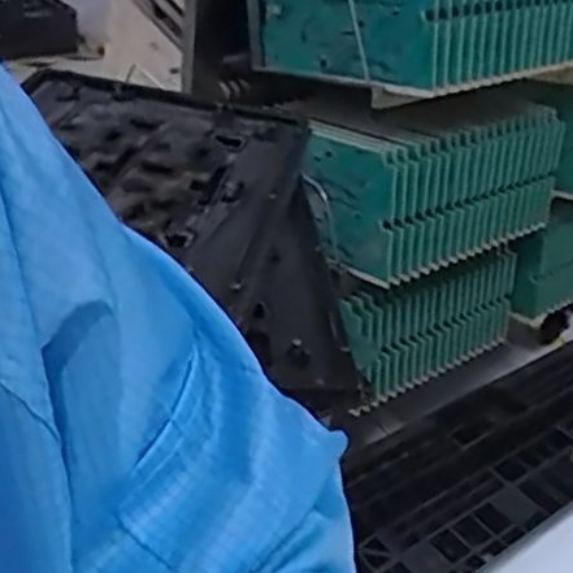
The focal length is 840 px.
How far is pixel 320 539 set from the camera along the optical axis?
32.7cm

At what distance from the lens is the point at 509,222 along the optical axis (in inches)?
46.68

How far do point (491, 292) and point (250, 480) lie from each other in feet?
3.300

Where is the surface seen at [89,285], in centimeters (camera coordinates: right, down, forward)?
(-5.7, 0.0, 24.4)

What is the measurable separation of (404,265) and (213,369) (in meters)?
0.749

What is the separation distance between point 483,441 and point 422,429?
0.104m

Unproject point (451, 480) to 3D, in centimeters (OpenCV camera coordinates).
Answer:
(25.9, 30.3, 129.6)

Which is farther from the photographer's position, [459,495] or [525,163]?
[459,495]

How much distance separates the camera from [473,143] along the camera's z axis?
41.82 inches

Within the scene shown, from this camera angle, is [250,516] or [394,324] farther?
[394,324]

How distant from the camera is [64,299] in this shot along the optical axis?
9.44 inches

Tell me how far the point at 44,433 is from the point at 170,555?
0.086m

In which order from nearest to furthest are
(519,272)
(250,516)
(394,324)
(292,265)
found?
(250,516), (292,265), (394,324), (519,272)

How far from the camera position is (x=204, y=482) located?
316 millimetres

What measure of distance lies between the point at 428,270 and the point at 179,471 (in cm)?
81.9

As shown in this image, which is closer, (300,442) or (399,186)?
(300,442)

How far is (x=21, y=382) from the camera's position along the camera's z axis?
23.2 cm

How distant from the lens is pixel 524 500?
123.2 cm

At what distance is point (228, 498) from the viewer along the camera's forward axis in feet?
1.005

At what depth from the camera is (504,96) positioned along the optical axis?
1131 mm

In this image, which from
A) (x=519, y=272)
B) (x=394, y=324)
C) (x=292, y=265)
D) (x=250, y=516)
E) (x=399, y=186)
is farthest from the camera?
(x=519, y=272)

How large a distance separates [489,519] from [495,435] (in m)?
0.177

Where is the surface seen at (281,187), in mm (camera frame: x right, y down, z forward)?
(-4, -80, 704)
